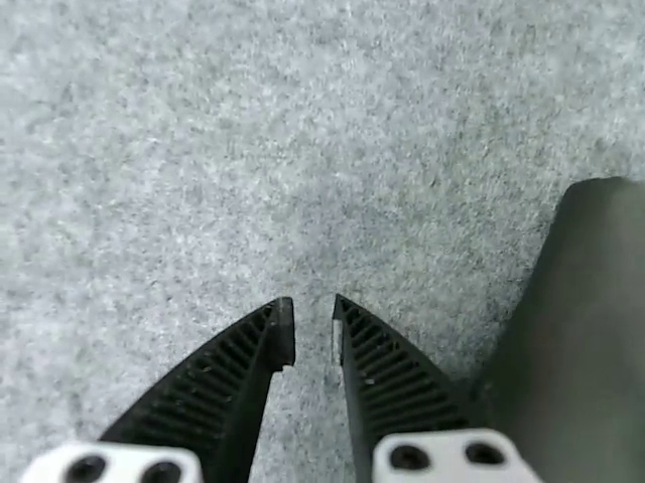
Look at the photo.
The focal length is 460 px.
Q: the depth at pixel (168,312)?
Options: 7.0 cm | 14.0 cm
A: 14.0 cm
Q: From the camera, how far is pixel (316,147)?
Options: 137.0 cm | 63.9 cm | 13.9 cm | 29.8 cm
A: 13.9 cm
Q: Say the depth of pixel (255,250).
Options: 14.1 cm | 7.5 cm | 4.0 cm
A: 14.1 cm
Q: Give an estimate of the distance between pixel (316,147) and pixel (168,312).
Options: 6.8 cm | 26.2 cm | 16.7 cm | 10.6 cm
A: 6.8 cm
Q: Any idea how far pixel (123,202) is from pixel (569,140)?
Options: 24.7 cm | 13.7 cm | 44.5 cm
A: 13.7 cm
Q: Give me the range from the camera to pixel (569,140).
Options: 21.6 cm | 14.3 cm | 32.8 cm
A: 14.3 cm
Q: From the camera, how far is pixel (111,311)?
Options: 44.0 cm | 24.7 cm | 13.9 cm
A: 13.9 cm
